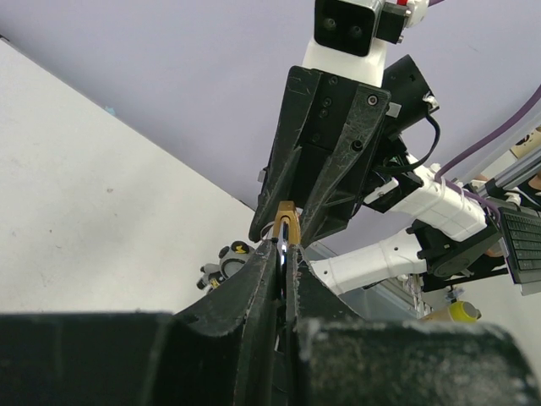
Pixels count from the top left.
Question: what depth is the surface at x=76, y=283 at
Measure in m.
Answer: 0.552 m.

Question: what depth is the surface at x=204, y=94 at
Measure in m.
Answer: 0.788 m.

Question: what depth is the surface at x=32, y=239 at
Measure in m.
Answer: 0.555 m.

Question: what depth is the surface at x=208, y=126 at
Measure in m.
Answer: 0.831 m.

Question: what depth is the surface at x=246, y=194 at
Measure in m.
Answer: 0.919 m.

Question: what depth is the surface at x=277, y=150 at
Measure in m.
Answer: 0.235 m.

